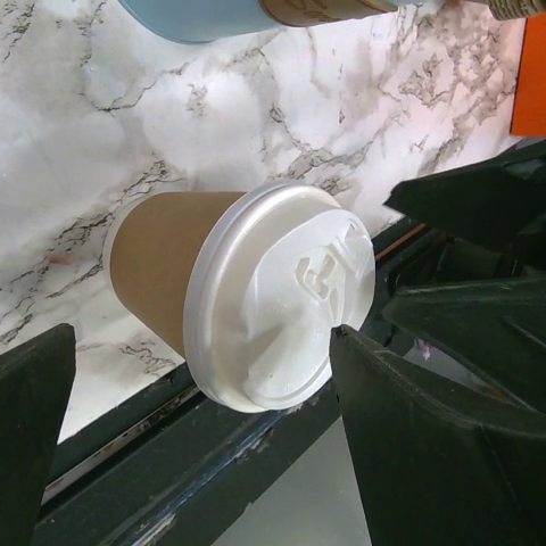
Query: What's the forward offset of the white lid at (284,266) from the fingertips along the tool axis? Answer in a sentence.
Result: Counting only the direction the gripper points, the white lid at (284,266) is ahead of the jaw tips by 1.8 cm.
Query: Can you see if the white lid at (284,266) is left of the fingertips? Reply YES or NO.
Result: NO.
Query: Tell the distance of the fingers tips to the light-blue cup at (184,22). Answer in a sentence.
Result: Measured from the fingertips, the light-blue cup at (184,22) is 13.3 cm away.
